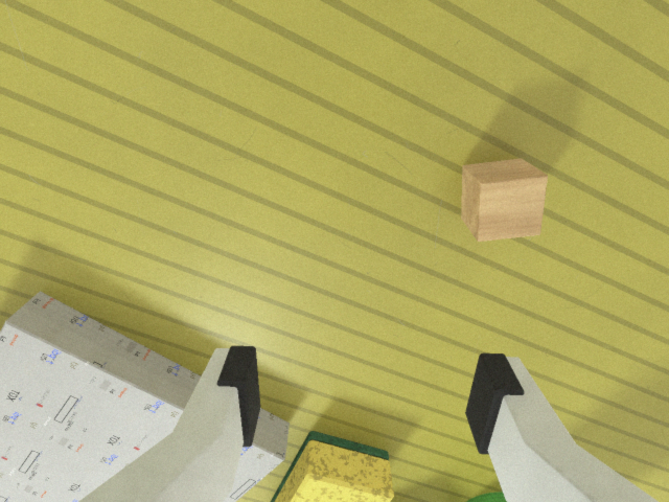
**checking depth order, the sponge near x=337, y=473 or the cube near x=503, y=199 nearer the camera?**
The cube is closer.

**What's the depth to the box near x=94, y=407?**
8.4 in.

**Give the depth of the spot at x=21, y=10 relative to the camera.**
I'd say 6.0 in.

**Is the spot at x=367, y=110 further away from the camera than the spot at x=649, y=477? Write 1 for yes and 0 for no.**
0

**Which is closer to the camera if you compare the spot at x=255, y=204 and the spot at x=346, y=81?**
Should be the spot at x=346, y=81.

**From where this photo was taken, how far away is the spot at x=391, y=75?**
It's roughly 6.4 in from the lens.

**camera to the spot at x=515, y=69 distance pls**
Somewhere near 6.4 in.

